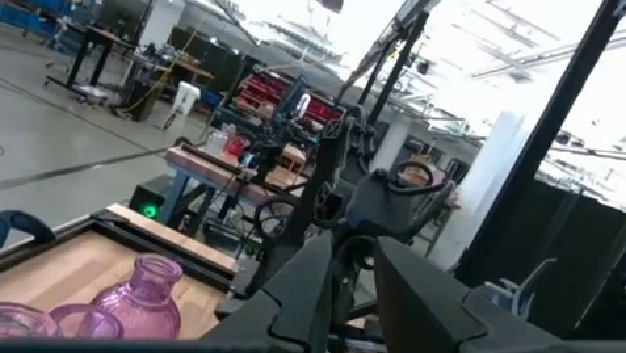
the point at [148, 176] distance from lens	13.8 ft
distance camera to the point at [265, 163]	6.8 ft
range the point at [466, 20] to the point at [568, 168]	7.2 ft
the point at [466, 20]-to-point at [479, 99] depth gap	3.1 ft
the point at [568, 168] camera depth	16.4 ft
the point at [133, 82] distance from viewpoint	19.0 ft
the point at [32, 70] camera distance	18.7 ft
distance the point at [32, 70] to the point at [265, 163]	17.1 ft
